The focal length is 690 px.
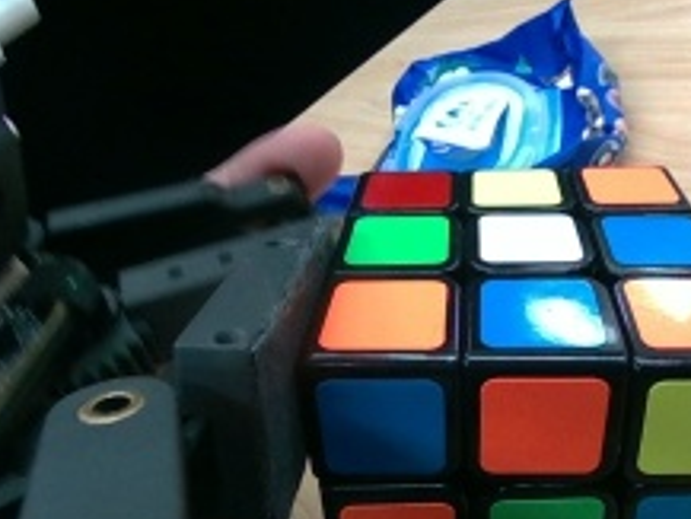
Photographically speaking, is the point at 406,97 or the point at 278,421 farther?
the point at 406,97

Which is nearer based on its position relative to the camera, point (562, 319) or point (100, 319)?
point (562, 319)

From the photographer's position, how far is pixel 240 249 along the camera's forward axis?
5.93 inches

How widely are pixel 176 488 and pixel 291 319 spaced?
25 millimetres

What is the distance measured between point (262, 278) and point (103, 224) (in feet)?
0.248

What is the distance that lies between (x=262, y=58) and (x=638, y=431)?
1071mm

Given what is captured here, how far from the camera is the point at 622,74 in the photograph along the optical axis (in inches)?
14.18

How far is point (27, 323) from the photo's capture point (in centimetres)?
14.1

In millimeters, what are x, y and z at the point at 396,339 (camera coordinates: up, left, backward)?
(-9, -6, -81)

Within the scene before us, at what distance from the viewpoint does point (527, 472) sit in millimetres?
81

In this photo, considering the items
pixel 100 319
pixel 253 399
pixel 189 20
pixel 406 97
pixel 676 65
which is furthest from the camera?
pixel 189 20

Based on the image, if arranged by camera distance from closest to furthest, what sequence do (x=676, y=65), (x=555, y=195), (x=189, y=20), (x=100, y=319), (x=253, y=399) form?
(x=253, y=399) < (x=555, y=195) < (x=100, y=319) < (x=676, y=65) < (x=189, y=20)

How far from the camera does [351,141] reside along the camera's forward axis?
469 mm

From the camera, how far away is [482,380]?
0.076 meters

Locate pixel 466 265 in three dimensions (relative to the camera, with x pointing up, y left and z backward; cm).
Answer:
(-0.1, -1.6, -9.2)

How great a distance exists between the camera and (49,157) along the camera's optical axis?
93.1 centimetres

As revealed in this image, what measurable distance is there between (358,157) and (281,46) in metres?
0.717

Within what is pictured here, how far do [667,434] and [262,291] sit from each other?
0.050 meters

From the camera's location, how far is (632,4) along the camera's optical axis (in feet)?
1.372

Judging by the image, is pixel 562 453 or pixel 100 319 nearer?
pixel 562 453

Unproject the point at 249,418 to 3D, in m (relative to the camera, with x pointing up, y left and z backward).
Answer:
(-0.016, 0.009, -0.072)

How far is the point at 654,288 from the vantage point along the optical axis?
0.084 meters

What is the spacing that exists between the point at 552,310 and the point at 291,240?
37 mm
